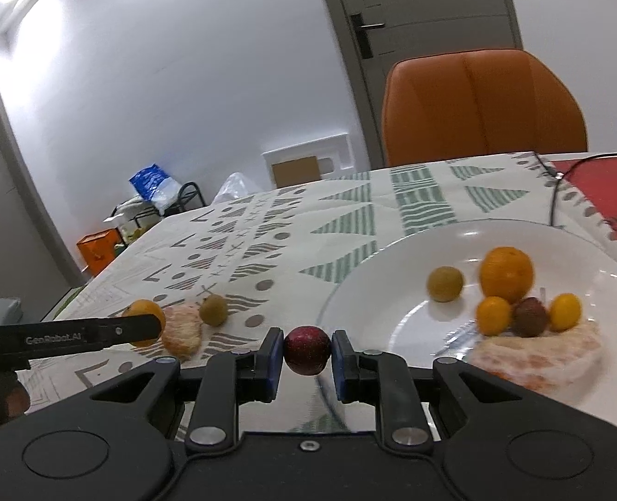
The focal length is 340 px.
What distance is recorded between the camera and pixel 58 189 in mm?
2212

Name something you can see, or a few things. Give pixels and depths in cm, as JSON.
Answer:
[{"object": "peeled citrus", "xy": [540, 360], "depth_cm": 14.7}, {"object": "white plate", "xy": [383, 314], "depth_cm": 23.1}, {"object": "small dark red fruit", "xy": [307, 349], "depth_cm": 12.4}, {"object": "greenish fruit", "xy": [444, 283], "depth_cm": 22.9}]

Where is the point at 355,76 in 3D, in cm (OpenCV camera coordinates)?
(22.3, -83.7, 150.0)

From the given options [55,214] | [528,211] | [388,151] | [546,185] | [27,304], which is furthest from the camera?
[55,214]

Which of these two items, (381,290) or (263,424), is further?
(381,290)

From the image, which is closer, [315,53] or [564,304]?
[564,304]

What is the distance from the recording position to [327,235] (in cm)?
37.8

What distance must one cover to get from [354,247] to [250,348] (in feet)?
0.475

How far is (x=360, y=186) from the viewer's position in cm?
47.6

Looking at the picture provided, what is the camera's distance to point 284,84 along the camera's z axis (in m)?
1.590

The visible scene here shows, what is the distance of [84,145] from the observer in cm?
197.0

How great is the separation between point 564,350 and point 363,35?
1.638 m

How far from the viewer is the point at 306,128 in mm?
1693

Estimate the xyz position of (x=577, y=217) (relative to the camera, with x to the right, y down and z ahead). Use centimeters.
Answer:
(25.8, -3.2, 25.6)

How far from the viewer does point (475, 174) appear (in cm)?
40.9

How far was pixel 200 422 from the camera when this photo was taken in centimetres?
6.0

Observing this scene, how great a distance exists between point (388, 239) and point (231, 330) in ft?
0.565

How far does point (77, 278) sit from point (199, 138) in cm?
166.4
